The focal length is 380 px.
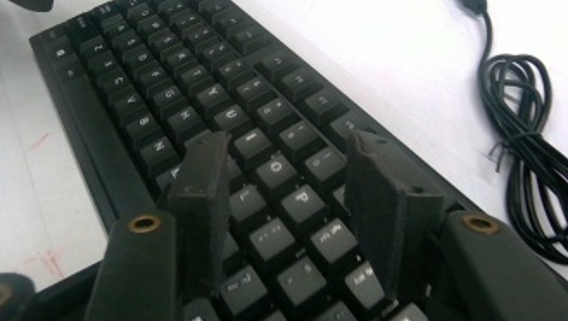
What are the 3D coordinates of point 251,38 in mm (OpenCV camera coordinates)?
(-19, -70, 213)

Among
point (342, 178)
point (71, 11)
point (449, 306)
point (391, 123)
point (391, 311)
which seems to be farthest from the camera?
point (71, 11)

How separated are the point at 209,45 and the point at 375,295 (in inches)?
6.27

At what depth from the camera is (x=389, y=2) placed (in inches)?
10.44

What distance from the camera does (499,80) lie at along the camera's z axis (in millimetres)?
208

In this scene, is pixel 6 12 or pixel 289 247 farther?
pixel 6 12

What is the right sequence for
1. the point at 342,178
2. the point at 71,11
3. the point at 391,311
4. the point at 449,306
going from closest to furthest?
the point at 449,306
the point at 391,311
the point at 342,178
the point at 71,11

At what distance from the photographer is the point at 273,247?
0.14 metres

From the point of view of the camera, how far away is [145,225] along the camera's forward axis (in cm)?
6.9

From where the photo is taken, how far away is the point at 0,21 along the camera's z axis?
27.2cm

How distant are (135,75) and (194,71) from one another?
1.36 inches

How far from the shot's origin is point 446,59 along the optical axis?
0.756 feet

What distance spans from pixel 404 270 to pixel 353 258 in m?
0.07

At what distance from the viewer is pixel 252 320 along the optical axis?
13.2 centimetres

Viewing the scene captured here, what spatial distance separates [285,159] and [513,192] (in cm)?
10.2

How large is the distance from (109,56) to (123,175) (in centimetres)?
8.9

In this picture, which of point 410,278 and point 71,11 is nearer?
point 410,278

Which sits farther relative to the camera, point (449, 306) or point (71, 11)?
point (71, 11)

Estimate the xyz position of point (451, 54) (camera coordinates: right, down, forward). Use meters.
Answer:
(0.101, -0.065, 0.233)

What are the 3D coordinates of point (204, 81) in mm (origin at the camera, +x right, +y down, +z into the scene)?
(-43, -42, 196)

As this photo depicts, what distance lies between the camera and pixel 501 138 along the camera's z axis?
19.1 cm

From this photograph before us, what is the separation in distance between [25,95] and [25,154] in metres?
0.05

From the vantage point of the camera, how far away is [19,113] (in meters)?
0.22
